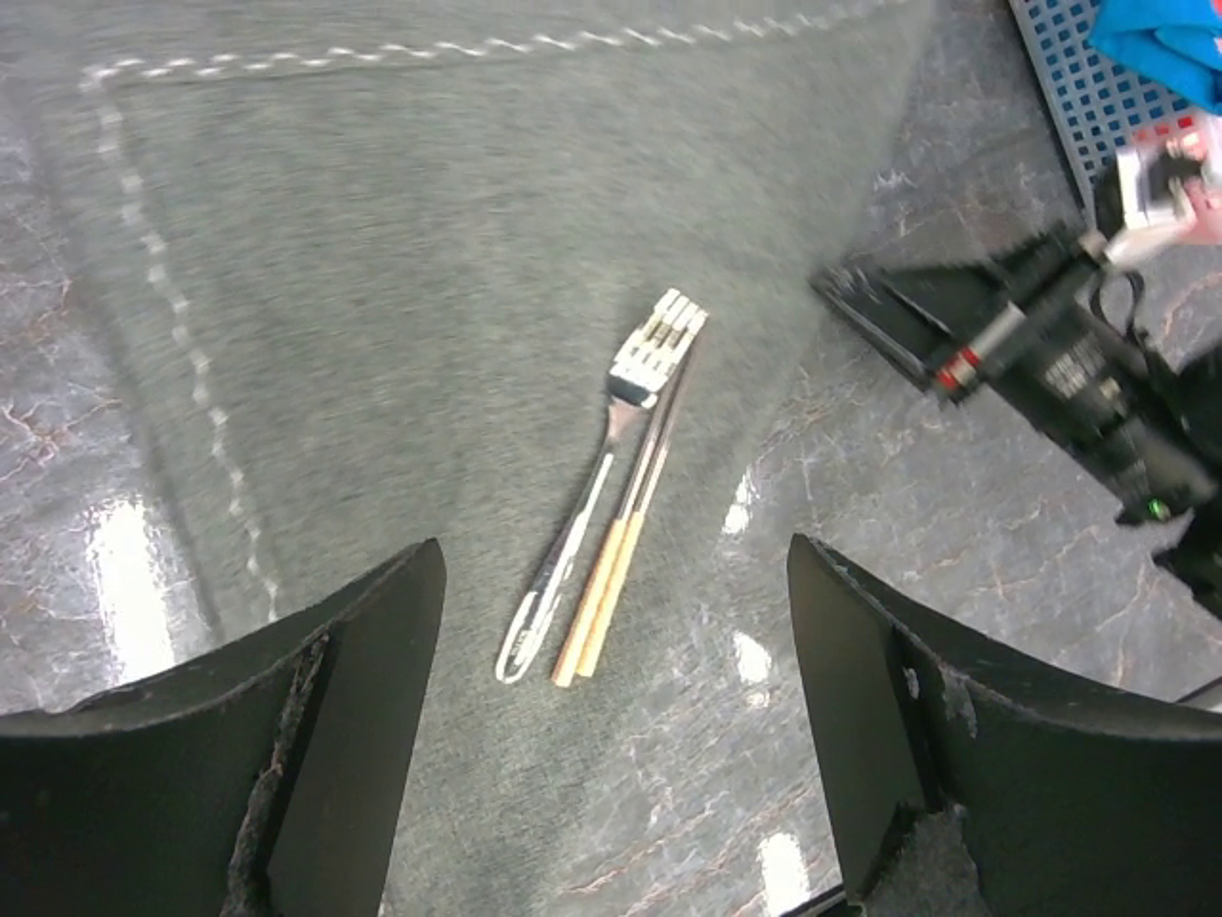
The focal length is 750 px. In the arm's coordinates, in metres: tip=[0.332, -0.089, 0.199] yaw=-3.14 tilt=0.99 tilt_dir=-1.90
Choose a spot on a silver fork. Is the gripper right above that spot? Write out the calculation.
Silver fork: pixel (655, 348)
Spot straight below the gripper: (424, 520)
Error right in the picture ≈ 0.112 m
Error up in the picture ≈ 0.082 m
Picture right, in the arm's axes = (cos(yaw), sin(yaw)) = (cos(-3.14), sin(-3.14)) = (-1.000, -0.002)
Picture up, in the arm's axes = (-sin(yaw), cos(yaw)) = (0.002, -1.000)
Move = error right × picture right + error up × picture up = 0.112 × (-1.000, -0.002) + 0.082 × (0.002, -1.000) = (-0.112, -0.082) m
Target = tip + move = (0.332, -0.089) + (-0.112, -0.082) = (0.220, -0.171) m
Length of the move = √((-0.112)² + (-0.082)²) = 0.139 m
Lined up (within 0.02 m)? 0.139 ≥ 0.02, so no
